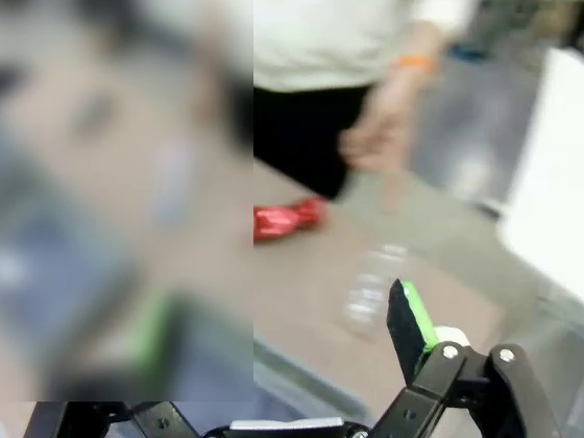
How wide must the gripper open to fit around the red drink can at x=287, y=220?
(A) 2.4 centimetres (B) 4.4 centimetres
B
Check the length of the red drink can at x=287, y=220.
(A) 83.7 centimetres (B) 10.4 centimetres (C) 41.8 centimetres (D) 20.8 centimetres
B
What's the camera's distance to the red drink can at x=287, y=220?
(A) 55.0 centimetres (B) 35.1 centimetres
A
